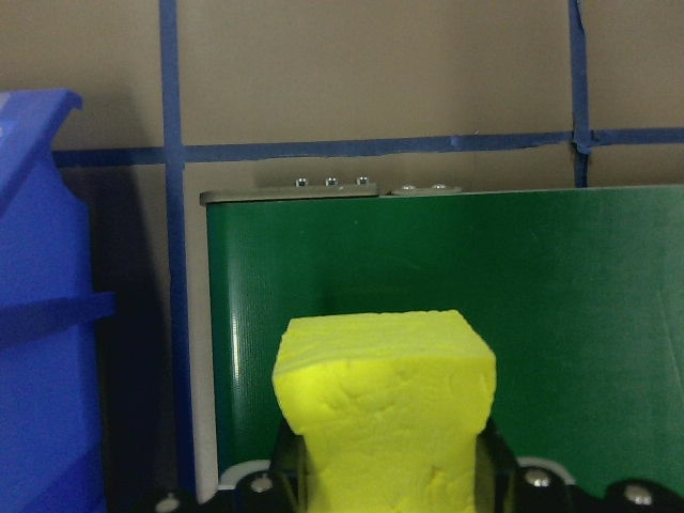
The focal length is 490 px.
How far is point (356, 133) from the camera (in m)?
0.290
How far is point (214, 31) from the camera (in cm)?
28.8
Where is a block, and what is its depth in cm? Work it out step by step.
Location: (386, 394)
Endpoints: (282, 412), (488, 412)
Span in the image = 488 - 282 = 206 px
Real span: about 5.5 cm
Depth = focal length * real span / span in the image = 490 * 5.5 / 206 = 13.1 cm
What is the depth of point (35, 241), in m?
0.219
